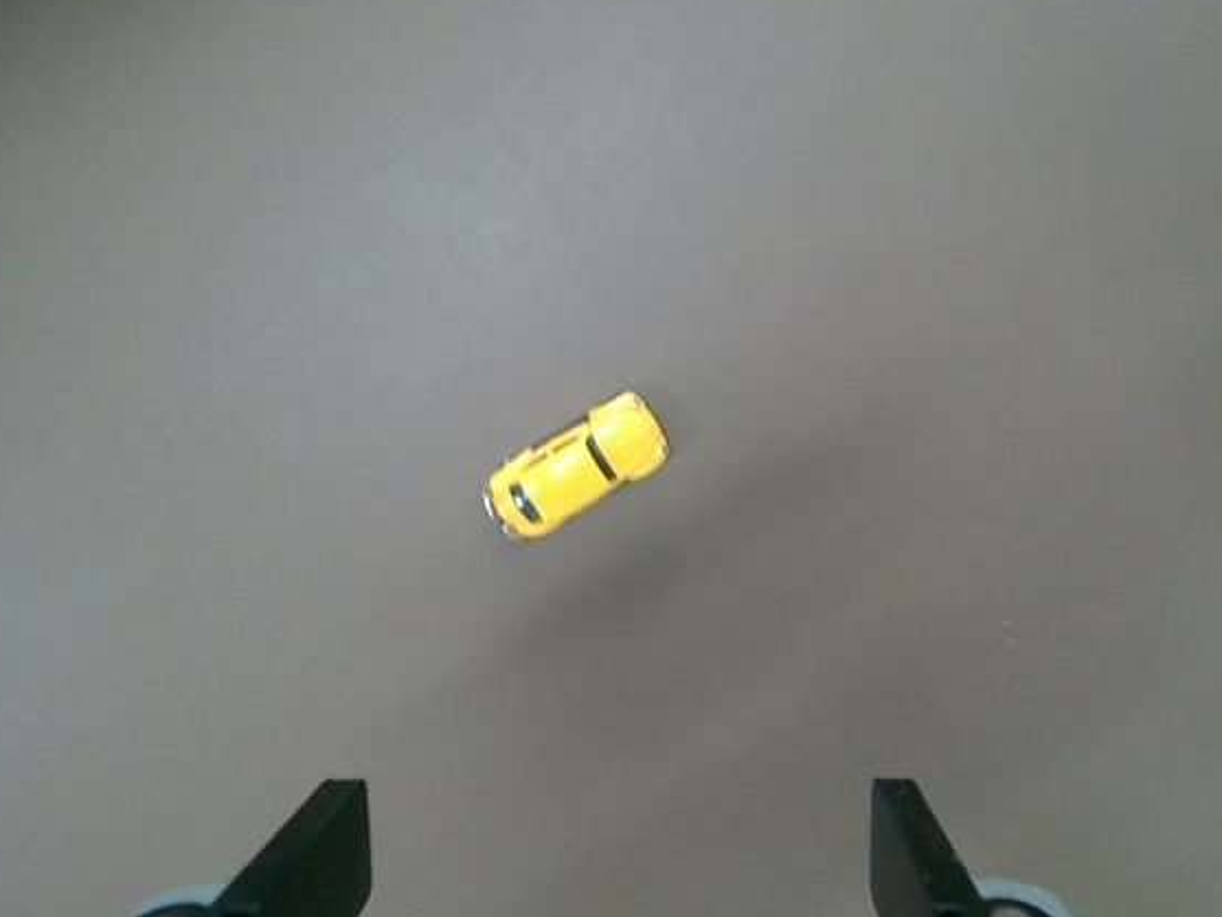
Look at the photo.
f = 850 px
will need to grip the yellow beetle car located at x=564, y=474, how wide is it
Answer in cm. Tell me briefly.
To fit around the yellow beetle car located at x=564, y=474, the fingers should spread 4.5 centimeters.
